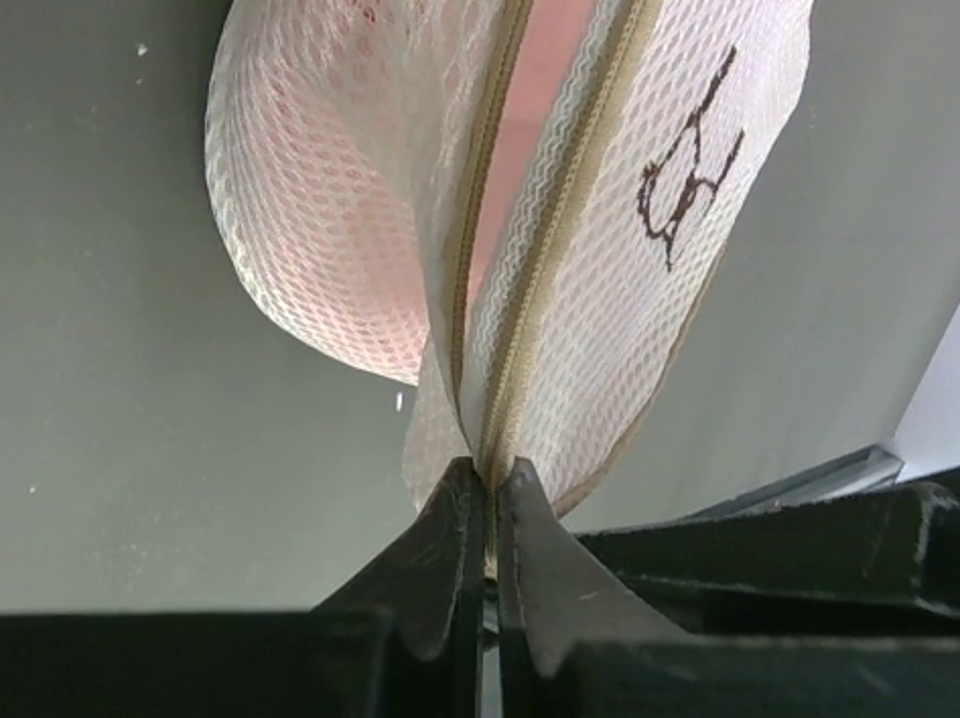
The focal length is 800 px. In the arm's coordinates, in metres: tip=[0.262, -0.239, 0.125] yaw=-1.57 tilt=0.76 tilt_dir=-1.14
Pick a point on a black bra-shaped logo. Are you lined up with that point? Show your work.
Black bra-shaped logo: at (699, 183)
Going straight down, the gripper lands at: (240, 285)
Error right in the image: about 0.052 m
Error up in the image: about 0.044 m
Image right, in the arm's axes = (cos(yaw), sin(yaw)) = (cos(-1.57), sin(-1.57)) = (0.001, -1.000)
Image up, in the arm's axes = (-sin(yaw), cos(yaw)) = (1.000, 0.001)
Move = error right * image right + error up * image up = 0.052 * (0.001, -1.000) + 0.044 * (1.000, 0.001) = (0.044, -0.052) m
Goal = tip + move = (0.262, -0.239) + (0.044, -0.052) = (0.306, -0.291) m
Distance to move = sqrt(0.044^2 + (-0.052)^2) = 0.068 m
Lined up (within 0.02 m)? 0.068 >= 0.02, so no
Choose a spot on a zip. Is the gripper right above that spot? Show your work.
Zip: at (504, 410)
Going straight down, the gripper lands at: (240, 285)
Error right in the image: about -0.002 m
Error up in the image: about 0.019 m, after correcting for the viewing angle (in raw pixels, the point is below the landing spot)
Image right, in the arm's axes = (cos(yaw), sin(yaw)) = (cos(-1.57), sin(-1.57)) = (0.001, -1.000)
Image up, in the arm's axes = (-sin(yaw), cos(yaw)) = (1.000, 0.001)
Move = error right * image right + error up * image up = -0.002 * (0.001, -1.000) + 0.019 * (1.000, 0.001) = (0.019, 0.002) m
Goal = tip + move = (0.262, -0.239) + (0.019, 0.002) = (0.281, -0.237) m
Distance to move = sqrt(0.019^2 + 0.002^2) = 0.019 m
Lined up (within 0.02 m)? 0.019 < 0.02, so yes
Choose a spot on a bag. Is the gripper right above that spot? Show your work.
Bag: at (500, 102)
Going straight down, the gripper lands at: (240, 285)
Error right in the image: about 0.011 m
Error up in the image: about 0.065 m
Image right, in the arm's axes = (cos(yaw), sin(yaw)) = (cos(-1.57), sin(-1.57)) = (0.001, -1.000)
Image up, in the arm's axes = (-sin(yaw), cos(yaw)) = (1.000, 0.001)
Move = error right * image right + error up * image up = 0.011 * (0.001, -1.000) + 0.065 * (1.000, 0.001) = (0.065, -0.011) m
Goal = tip + move = (0.262, -0.239) + (0.065, -0.011) = (0.327, -0.250) m
Distance to move = sqrt(0.065^2 + (-0.011)^2) = 0.066 m
Lined up (within 0.02 m)? 0.066 >= 0.02, so no
